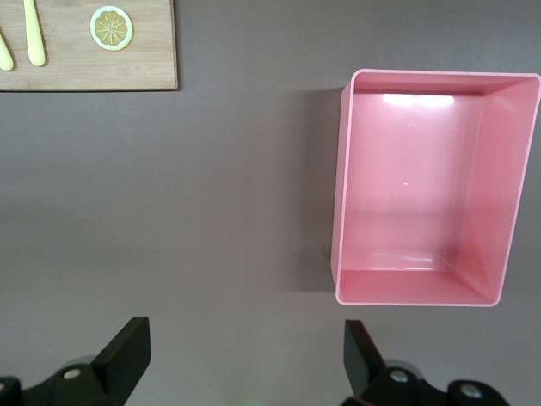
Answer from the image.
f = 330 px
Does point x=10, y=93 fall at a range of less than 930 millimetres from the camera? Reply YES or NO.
YES
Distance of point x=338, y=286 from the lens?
474 millimetres.
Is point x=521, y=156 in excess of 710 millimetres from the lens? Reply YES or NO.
NO
